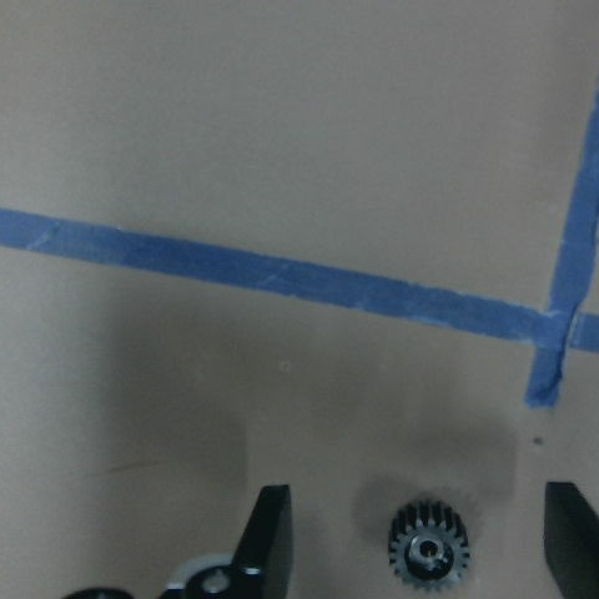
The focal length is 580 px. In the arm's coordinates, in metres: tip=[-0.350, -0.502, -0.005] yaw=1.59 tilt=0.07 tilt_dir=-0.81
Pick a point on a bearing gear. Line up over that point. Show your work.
Bearing gear: pixel (427, 548)
Going straight down, the gripper lands at: (416, 508)
Offset right in the picture ≈ 0.003 m
Offset up in the picture ≈ -0.011 m
Picture right, in the arm's axes = (cos(yaw), sin(yaw)) = (cos(1.59), sin(1.59)) = (-0.019, 1.000)
Picture up, in the arm's axes = (-sin(yaw), cos(yaw)) = (-1.000, -0.019)
Move = offset right × picture right + offset up × picture up = 0.003 × (-0.019, 1.000) + (-0.011) × (-1.000, -0.019) = (0.011, 0.003) m
Target = tip + move = (-0.350, -0.502) + (0.011, 0.003) = (-0.339, -0.499) m
Length of the move = √(0.011² + 0.003²) = 0.011 m
Lined up to begin with (within 0.02 m)? 0.011 < 0.02, so yes
